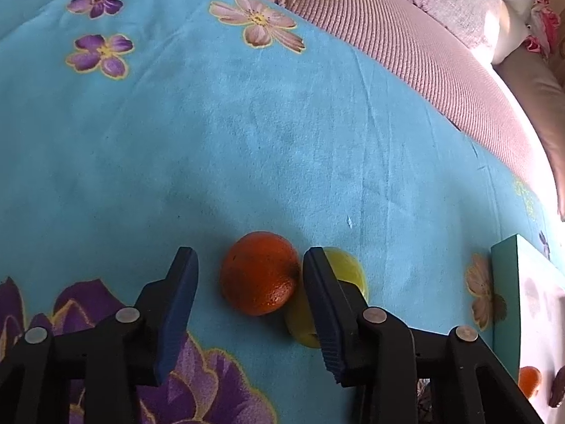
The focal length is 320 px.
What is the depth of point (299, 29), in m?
0.274
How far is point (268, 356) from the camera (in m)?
0.123
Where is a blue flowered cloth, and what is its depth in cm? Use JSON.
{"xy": [68, 115], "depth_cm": 14.1}
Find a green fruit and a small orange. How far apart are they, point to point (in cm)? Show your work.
Green fruit: pixel (346, 266), depth ≈ 13.5 cm
Small orange: pixel (260, 268), depth ≈ 11.7 cm
Offset in the image plane ≈ 4.0 cm
Depth offset = 13.5 - 11.7 = 1.8 cm
Straight-line distance = sqrt(offset in the image plane^2 + depth offset^2) = sqrt(4.0^2 + 1.8^2) = 4.4 cm
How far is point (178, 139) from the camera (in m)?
0.162
